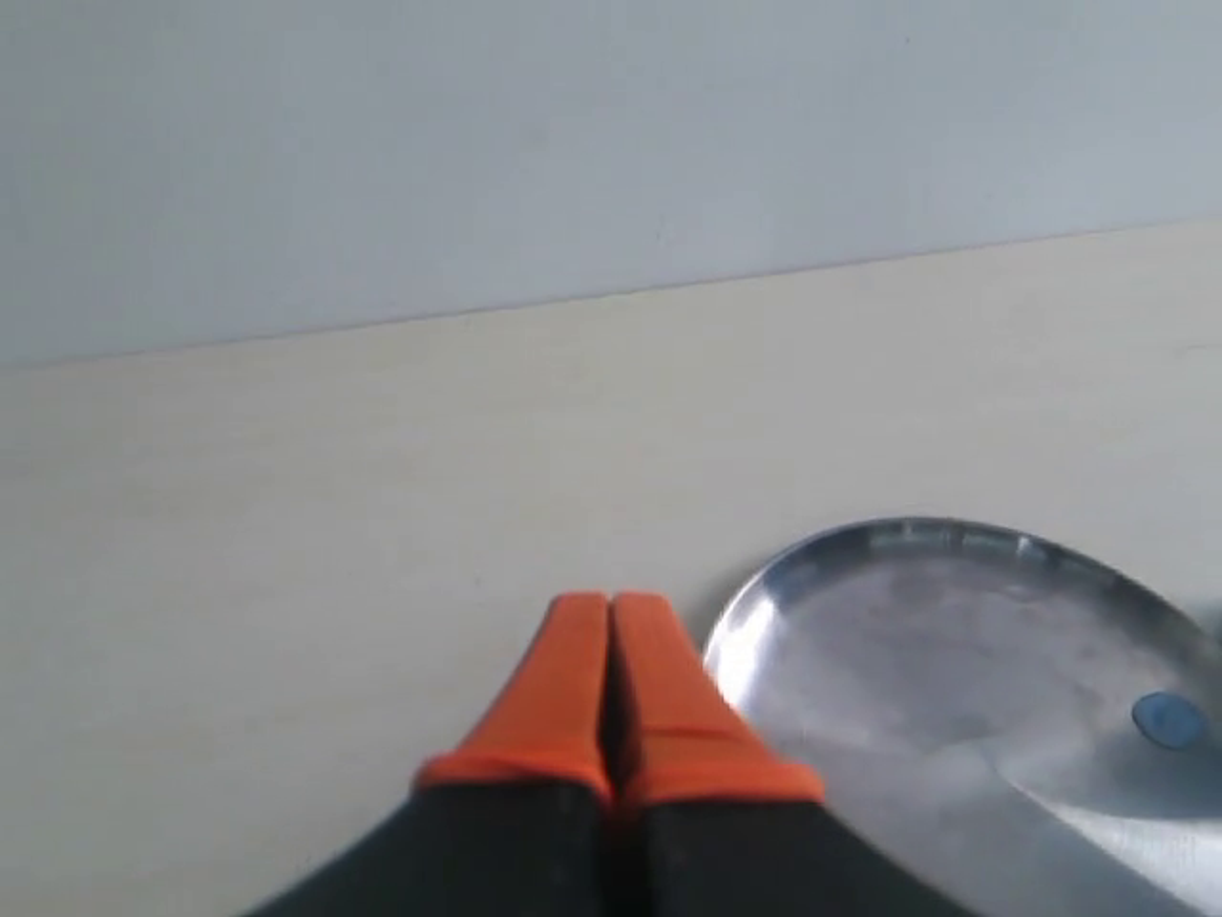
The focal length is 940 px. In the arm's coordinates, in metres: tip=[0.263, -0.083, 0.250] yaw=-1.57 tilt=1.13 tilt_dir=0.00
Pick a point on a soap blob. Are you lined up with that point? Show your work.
Soap blob: at (1165, 717)
Spot straight below the gripper: below the image
Gap right in the image ≈ 0.247 m
Gap up in the image ≈ 0.138 m
Image right, in the arm's axes = (cos(yaw), sin(yaw)) = (cos(-1.57), sin(-1.57)) = (0.001, -1.000)
Image up, in the arm's axes = (-sin(yaw), cos(yaw)) = (1.000, 0.001)
Move = gap right × image right + gap up × image up = 0.247 × (0.001, -1.000) + 0.138 × (1.000, 0.001) = (0.138, -0.247) m
New position = tip + move = (0.263, -0.083) + (0.138, -0.247) = (0.401, -0.330) m
Length of the move = √(0.138² + (-0.247)²) = 0.283 m
Lined up (within 0.02 m)? 0.283 ≥ 0.02, so no
